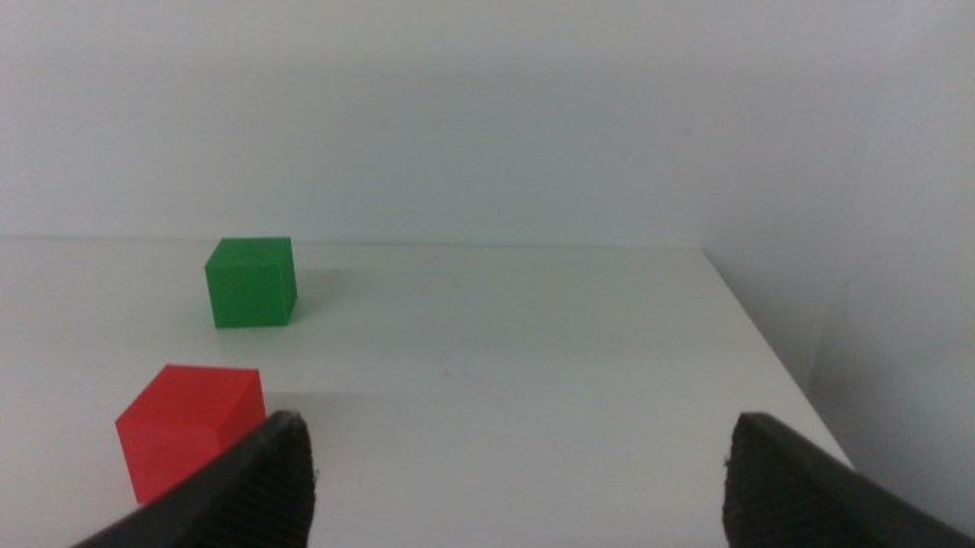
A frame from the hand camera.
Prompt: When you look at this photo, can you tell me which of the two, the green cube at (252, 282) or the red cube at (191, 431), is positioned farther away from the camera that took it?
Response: The green cube.

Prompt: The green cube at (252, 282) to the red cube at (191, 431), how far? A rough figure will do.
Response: Around 18 cm.

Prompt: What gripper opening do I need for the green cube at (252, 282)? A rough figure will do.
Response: Around 6 cm.

